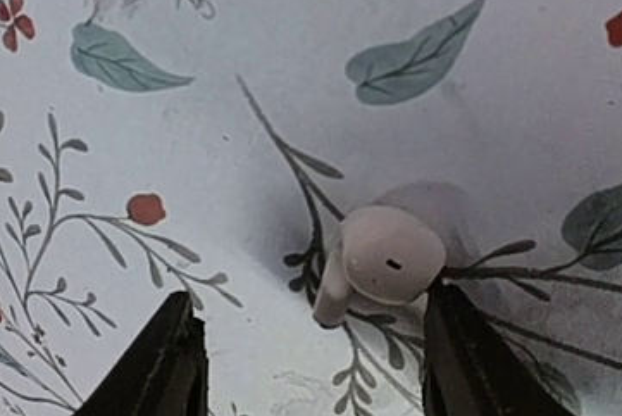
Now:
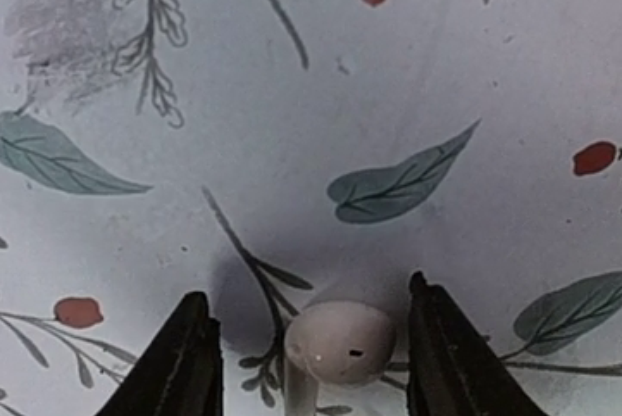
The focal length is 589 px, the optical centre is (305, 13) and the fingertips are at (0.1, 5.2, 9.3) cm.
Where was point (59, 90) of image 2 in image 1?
out of view
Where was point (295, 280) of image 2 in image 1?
[326, 168]
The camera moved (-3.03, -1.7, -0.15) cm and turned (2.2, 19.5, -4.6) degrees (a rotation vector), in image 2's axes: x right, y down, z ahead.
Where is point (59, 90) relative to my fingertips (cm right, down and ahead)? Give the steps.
Same point in image 1: out of view, so can't triangulate
Estimated depth ≈ 9.6 cm
Right of the camera ≈ -4.3 cm
Down from the camera ≈ 1.3 cm
Offset = (right, down, depth) - fingertips = (-4.3, 1.3, 9.6) - (0.1, 5.2, 9.3) = (-4.4, -3.9, 0.3) cm
Would closing now pinch that exact spot? no
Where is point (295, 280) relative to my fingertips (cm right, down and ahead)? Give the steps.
Same point in image 1: (326, 168)
Lens distortion: noticeable, but triangulation still works here
Without the rotation = (326, 168) rotated by (-2.2, -19.5, 4.6) degrees = (104, 194)
Disparity in x = 104 - 295 = -191 px
Pixels from centre = 104 - 305 = -201 px
Depth = (focal length · move right - pixels from centre · move ahead) / disparity = (589 · (-3.03) - (-201) · (-0.15)) / (-191) = (-1784.67 - 30.15) / (-191) = -1814.82 / (-191) = 9.5 cm
Right of the camera ≈ -0.2 cm
Down from the camera ≈ 4.6 cm
Offset = (right, down, depth) - fingertips = (-0.2, 4.6, 9.5) - (0.1, 5.2, 9.3) = (-0.3, -0.6, 0.2) cm
Would closing now pinch that exact spot? yes
